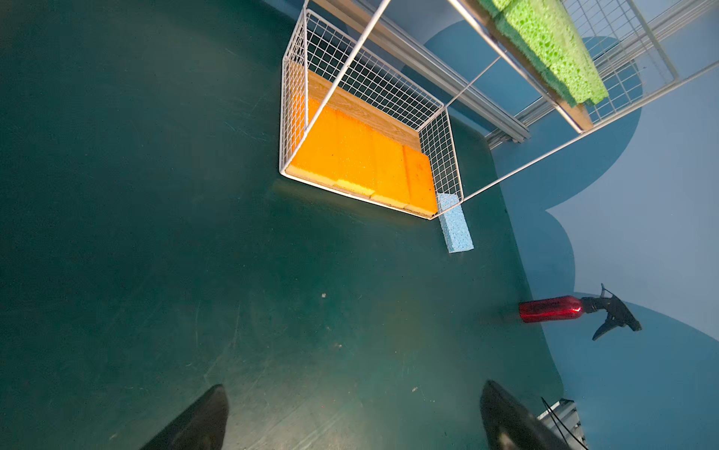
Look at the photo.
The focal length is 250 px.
**For this image, is the camera closer to point [74, 227] or not, when compared with point [488, 28]?**
No.

**How much is the distance from point [74, 227] to point [488, 28]? Tell me briefly.**
That's roughly 34.7 cm.

**Judging from the image, how far is point [233, 82] from point [404, 129]? Tell me briefly.**
My estimate is 31.1 cm.

**Of the two, point [271, 354] and point [404, 129], which one is farther back? Tell me briefly.**
Point [404, 129], I'd say.

